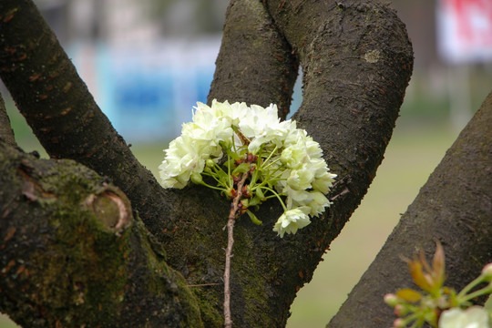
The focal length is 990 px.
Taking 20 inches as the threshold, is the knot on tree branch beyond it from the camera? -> Yes
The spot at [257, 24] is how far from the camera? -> Approx. 46.3 inches
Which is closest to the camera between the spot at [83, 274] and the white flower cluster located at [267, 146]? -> The spot at [83, 274]
